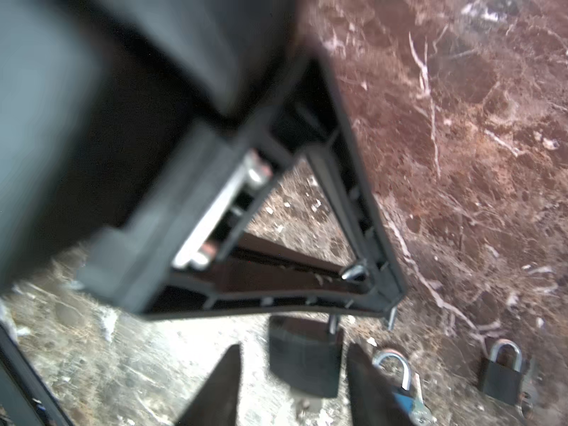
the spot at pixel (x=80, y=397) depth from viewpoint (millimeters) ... 239
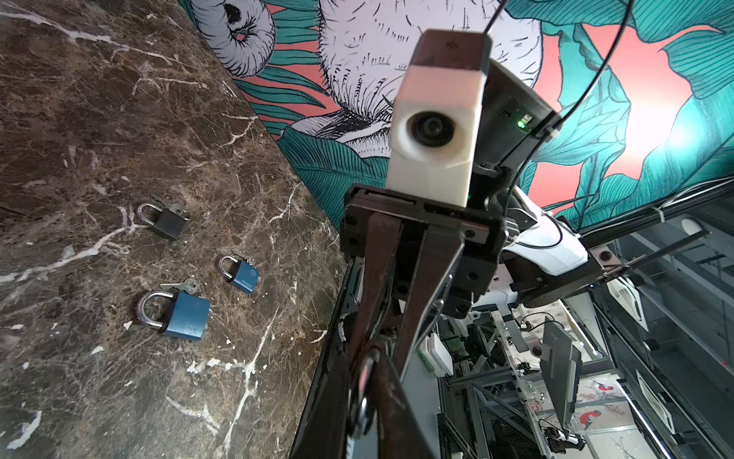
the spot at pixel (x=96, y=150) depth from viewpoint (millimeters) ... 300
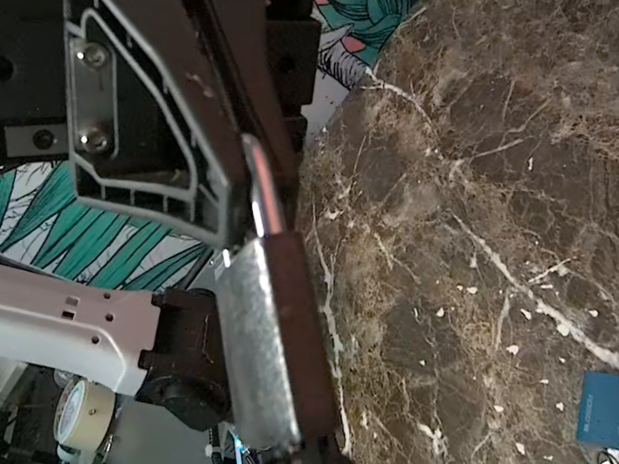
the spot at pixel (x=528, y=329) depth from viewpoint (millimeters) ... 387
